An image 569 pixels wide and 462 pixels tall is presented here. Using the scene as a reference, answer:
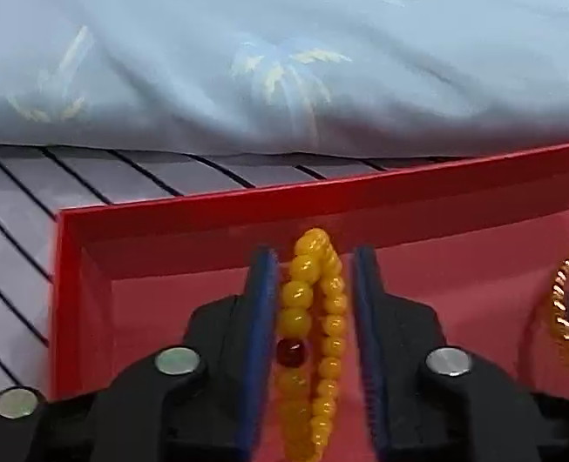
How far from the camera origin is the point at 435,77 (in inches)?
7.06

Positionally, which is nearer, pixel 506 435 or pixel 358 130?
pixel 506 435

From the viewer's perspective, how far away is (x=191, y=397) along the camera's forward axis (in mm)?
80

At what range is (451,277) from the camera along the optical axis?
18.3 centimetres

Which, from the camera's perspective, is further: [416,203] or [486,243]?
[486,243]

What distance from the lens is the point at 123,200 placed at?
0.200 m

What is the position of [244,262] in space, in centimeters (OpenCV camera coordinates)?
(-1.4, 1.1, 18.2)

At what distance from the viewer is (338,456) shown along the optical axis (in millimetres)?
158

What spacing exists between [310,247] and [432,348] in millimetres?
43

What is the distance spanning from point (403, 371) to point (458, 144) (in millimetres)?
118

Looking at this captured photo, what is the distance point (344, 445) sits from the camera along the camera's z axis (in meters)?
0.160

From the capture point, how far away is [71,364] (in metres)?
0.133

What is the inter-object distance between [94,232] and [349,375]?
0.298 ft

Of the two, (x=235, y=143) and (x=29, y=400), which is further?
(x=235, y=143)

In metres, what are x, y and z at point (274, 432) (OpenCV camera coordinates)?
(-0.004, 0.064, 0.161)

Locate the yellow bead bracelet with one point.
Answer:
(314, 347)

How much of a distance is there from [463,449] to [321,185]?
3.74 inches

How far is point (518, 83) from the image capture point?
0.179 metres
